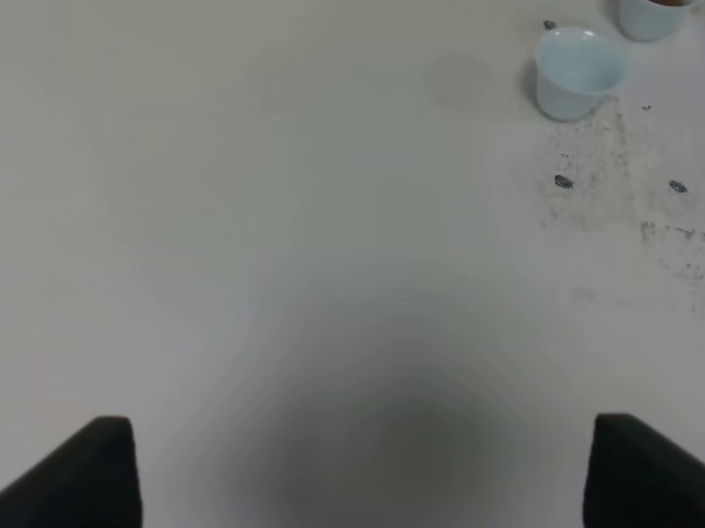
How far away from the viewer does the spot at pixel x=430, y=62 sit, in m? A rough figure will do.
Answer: 0.49 meters
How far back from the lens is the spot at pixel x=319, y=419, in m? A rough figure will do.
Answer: 0.35 meters
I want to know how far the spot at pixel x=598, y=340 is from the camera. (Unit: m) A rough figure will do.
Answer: 0.38 meters
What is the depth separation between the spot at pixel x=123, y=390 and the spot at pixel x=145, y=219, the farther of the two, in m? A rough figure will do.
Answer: 0.05 meters
